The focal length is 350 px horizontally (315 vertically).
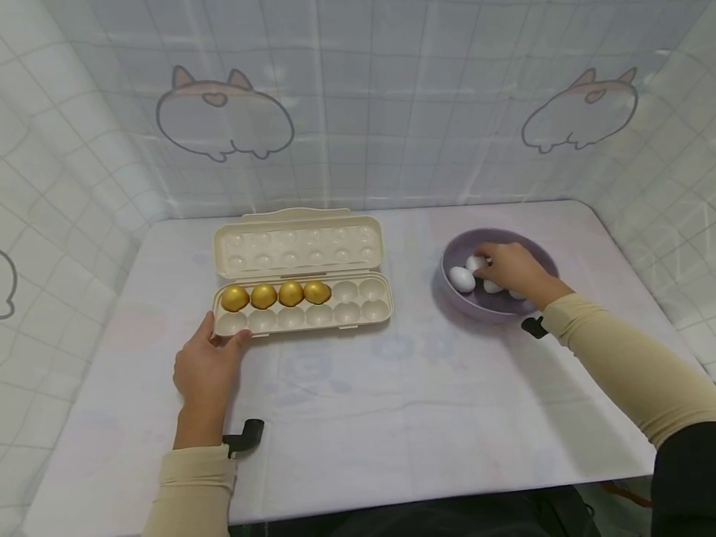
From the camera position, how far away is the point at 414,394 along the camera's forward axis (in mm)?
536

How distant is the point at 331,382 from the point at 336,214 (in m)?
0.328

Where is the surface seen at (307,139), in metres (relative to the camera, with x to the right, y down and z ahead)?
(-0.088, -0.250, 0.616)

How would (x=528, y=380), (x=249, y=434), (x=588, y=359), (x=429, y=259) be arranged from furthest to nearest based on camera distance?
(x=429, y=259) → (x=528, y=380) → (x=249, y=434) → (x=588, y=359)

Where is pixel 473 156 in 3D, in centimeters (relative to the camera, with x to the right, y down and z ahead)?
(22.4, -24.1, 65.8)

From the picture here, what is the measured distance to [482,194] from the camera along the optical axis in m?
0.772

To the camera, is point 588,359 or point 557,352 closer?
point 588,359

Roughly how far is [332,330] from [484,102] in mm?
493

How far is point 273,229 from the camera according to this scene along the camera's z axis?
0.652m

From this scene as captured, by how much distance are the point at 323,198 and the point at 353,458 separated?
0.540 metres

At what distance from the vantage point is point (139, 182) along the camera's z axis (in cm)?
69.8

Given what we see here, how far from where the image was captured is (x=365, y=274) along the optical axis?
626 mm

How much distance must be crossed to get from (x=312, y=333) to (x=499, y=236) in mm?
394

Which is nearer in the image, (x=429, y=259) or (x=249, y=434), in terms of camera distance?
(x=249, y=434)

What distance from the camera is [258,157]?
25.31 inches

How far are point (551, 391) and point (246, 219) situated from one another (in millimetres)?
605

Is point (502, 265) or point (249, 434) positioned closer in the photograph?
point (249, 434)

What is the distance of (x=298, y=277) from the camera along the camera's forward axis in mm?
632

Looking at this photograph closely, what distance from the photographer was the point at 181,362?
1.619ft

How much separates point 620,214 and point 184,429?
870 millimetres

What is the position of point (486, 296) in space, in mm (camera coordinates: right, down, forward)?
(239, 59, 632)

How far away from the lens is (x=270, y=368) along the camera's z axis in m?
0.571

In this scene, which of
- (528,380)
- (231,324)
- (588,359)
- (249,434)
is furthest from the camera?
(231,324)
